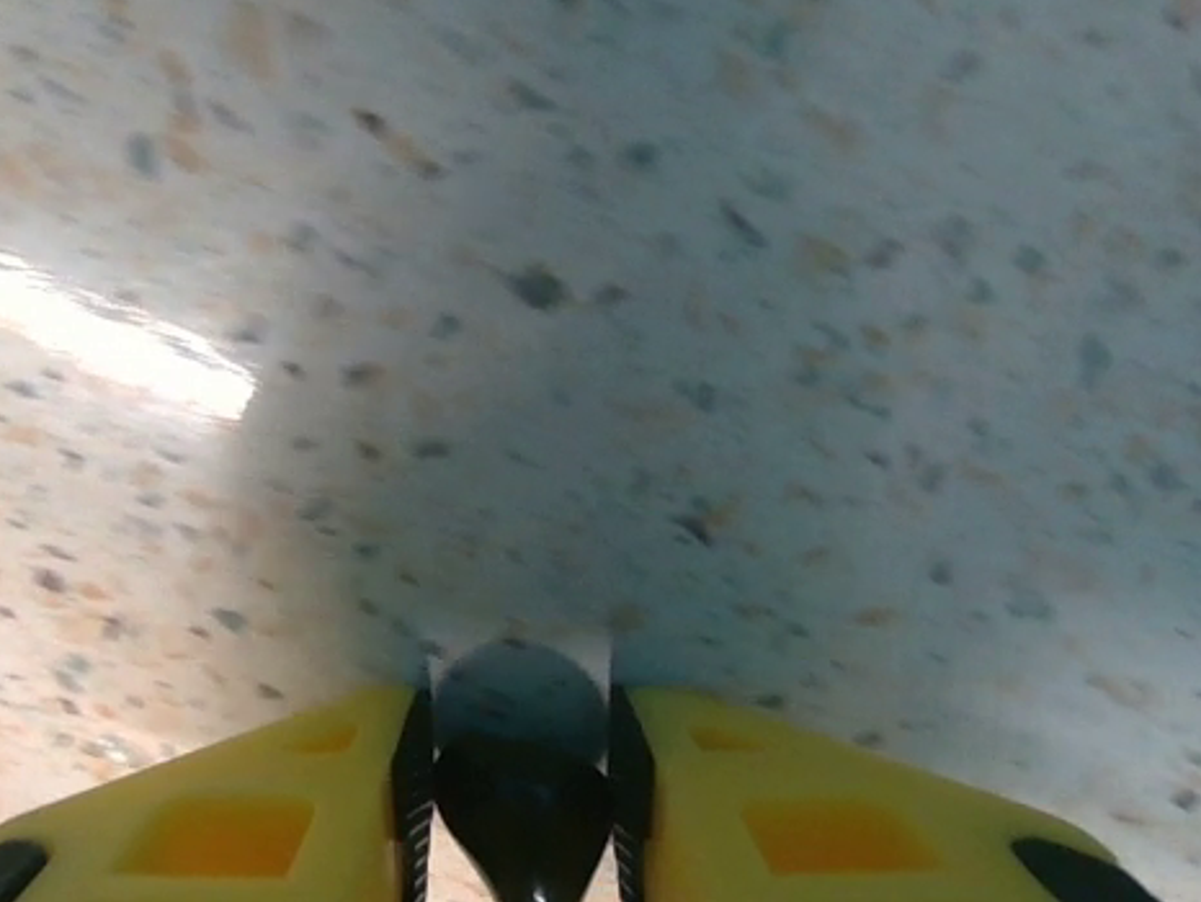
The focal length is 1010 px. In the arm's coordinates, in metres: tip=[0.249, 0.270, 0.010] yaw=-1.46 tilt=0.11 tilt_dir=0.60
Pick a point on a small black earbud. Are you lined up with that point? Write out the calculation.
Small black earbud: pixel (521, 810)
Spot straight below the gripper: (518, 735)
Offset right in the picture ≈ 0.001 m
Offset up in the picture ≈ -0.002 m
Picture right, in the arm's axes = (cos(yaw), sin(yaw)) = (cos(-1.46), sin(-1.46)) = (0.111, -0.994)
Picture up, in the arm's axes = (-sin(yaw), cos(yaw)) = (0.994, 0.111)
Move = offset right × picture right + offset up × picture up = 0.001 × (0.111, -0.994) + (-0.002) × (0.994, 0.111) = (-0.002, -0.001) m
Target = tip + move = (0.249, 0.270) + (-0.002, -0.001) = (0.247, 0.269) m
Distance to move = √((-0.002)² + (-0.001)²) = 0.002 m
Lined up (within 0.02 m)? 0.002 < 0.02, so yes
